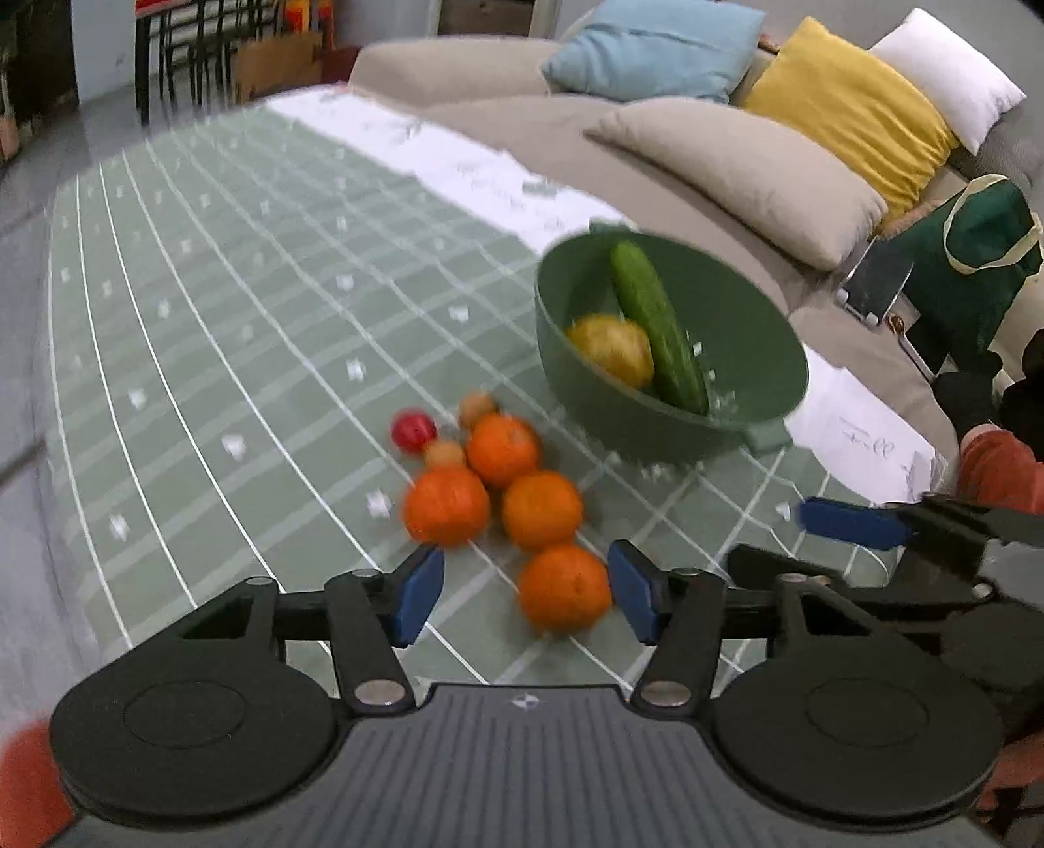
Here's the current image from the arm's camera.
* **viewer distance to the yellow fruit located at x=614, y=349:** 291 millimetres
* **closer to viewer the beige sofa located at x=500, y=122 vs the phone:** The phone
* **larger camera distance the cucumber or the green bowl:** The cucumber
